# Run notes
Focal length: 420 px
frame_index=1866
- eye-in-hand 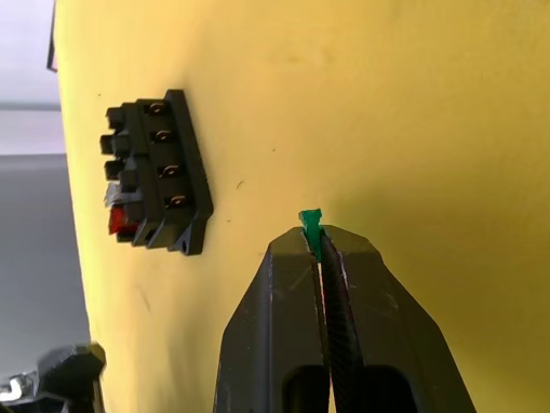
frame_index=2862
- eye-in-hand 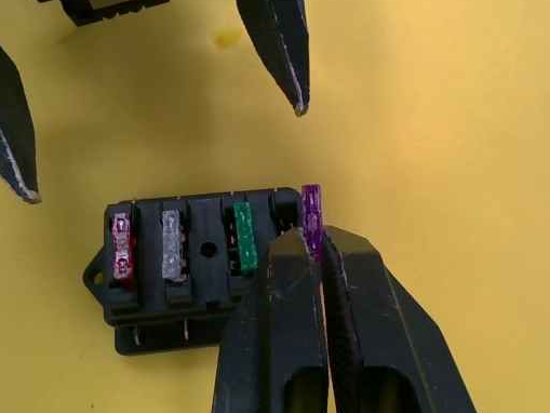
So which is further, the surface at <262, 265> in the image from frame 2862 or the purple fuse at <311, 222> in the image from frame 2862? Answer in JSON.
{"answer": "purple fuse at <311, 222> in the image from frame 2862"}

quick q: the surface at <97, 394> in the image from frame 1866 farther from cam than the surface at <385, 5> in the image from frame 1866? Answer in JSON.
{"answer": true}

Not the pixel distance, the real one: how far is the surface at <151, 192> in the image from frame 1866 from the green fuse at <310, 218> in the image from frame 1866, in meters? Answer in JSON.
{"answer_m": 0.099}

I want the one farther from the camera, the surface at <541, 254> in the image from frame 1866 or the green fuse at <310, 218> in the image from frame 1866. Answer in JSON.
{"answer": "green fuse at <310, 218> in the image from frame 1866"}

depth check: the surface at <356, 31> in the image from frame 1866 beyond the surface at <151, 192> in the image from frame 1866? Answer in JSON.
{"answer": false}

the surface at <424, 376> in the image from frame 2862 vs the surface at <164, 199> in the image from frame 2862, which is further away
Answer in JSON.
{"answer": "surface at <164, 199> in the image from frame 2862"}

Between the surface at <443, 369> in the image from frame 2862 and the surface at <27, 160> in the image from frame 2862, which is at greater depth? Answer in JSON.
{"answer": "surface at <27, 160> in the image from frame 2862"}

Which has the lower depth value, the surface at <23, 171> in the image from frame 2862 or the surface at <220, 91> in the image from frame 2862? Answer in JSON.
{"answer": "surface at <23, 171> in the image from frame 2862"}

